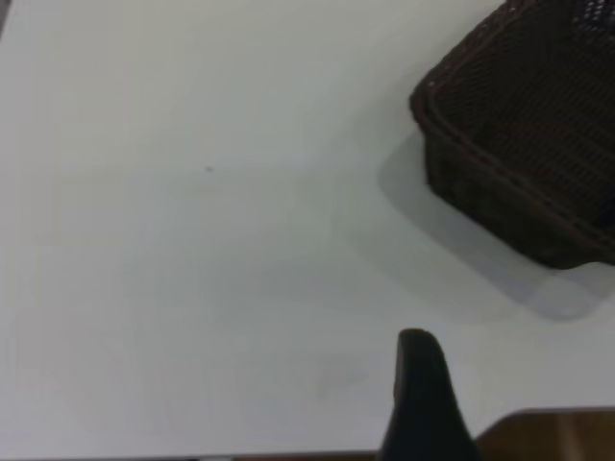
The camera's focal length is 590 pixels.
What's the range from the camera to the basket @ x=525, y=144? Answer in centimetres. 50.1
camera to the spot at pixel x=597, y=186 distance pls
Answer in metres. 0.483
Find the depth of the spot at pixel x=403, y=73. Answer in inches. 21.5
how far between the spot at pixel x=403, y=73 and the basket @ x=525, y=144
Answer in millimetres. 129
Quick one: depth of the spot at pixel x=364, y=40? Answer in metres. 0.563
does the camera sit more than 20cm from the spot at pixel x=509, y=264 yes
